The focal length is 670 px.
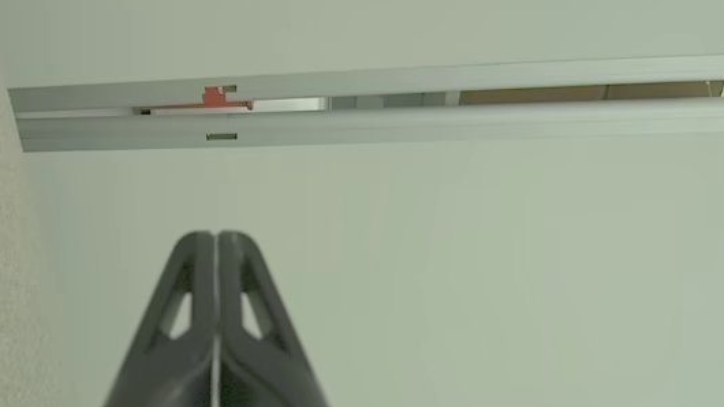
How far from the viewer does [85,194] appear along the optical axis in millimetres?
736

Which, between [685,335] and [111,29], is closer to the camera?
[111,29]

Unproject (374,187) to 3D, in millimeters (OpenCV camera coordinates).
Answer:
(12, -18, 783)

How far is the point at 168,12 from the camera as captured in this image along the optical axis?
25.96 inches

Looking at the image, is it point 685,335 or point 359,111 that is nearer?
point 359,111

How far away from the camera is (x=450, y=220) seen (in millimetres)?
811

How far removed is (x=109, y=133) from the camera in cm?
71.4

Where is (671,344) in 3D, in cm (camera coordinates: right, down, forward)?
(37.6, 17.8, 93.7)

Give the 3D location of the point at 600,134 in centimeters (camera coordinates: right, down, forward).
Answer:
(23.8, -7.1, 76.4)

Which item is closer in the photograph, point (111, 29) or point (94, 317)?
point (111, 29)

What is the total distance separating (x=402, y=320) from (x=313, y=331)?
4.40 inches

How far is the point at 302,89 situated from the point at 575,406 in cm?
58.1

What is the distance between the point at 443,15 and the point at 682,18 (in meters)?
0.229

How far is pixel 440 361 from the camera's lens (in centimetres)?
91.3

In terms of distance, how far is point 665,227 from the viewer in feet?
2.788

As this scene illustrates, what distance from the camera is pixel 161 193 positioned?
0.751m

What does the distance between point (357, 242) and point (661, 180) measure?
0.331m

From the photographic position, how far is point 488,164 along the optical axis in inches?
30.73

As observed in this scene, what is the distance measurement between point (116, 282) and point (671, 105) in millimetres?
639

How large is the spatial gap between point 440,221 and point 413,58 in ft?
0.647

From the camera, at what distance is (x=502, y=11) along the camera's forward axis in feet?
2.320

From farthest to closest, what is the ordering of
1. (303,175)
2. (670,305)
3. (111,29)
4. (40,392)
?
(670,305)
(303,175)
(111,29)
(40,392)

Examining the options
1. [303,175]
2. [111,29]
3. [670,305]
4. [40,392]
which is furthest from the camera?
[670,305]
